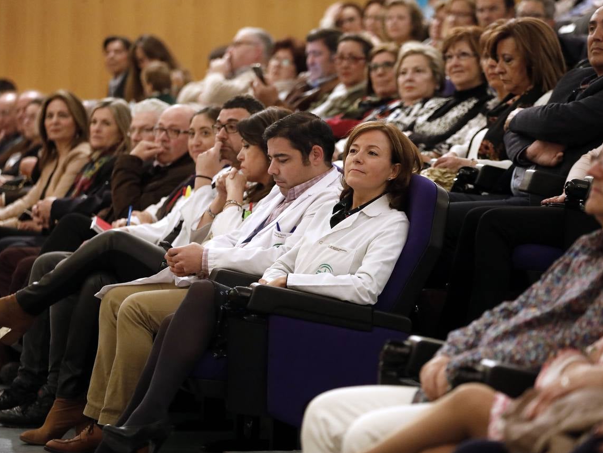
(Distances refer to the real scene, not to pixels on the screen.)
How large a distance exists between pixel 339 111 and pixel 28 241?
201 cm

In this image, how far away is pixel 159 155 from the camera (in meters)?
8.66

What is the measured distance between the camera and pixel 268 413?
16.4ft

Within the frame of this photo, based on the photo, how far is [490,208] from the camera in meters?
5.77

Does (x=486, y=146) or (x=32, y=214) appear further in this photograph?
(x=32, y=214)

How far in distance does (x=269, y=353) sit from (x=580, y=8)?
21.6 feet

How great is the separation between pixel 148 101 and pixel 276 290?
5.38 metres

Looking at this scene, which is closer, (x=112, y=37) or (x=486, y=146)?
(x=486, y=146)

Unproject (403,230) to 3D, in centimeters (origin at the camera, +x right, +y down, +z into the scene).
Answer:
(28, 1, 513)

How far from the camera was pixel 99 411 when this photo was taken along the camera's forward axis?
5.76m

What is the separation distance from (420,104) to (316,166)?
8.23ft

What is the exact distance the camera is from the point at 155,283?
622 cm

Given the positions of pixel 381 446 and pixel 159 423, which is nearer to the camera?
pixel 381 446

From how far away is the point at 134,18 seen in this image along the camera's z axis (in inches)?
651

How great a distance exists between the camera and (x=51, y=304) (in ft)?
21.5

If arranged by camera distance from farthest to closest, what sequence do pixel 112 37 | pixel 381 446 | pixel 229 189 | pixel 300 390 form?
pixel 112 37 > pixel 229 189 > pixel 300 390 > pixel 381 446

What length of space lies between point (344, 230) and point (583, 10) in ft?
18.8

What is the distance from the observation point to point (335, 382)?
4863 mm

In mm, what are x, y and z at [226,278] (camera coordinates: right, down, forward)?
(-223, 156, 5597)

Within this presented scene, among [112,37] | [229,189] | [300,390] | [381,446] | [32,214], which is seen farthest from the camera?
[112,37]

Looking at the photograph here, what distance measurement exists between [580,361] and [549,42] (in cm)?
385

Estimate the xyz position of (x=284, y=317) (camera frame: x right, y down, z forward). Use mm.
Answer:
(-45, 235, 4832)

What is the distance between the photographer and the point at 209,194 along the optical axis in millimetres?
7343
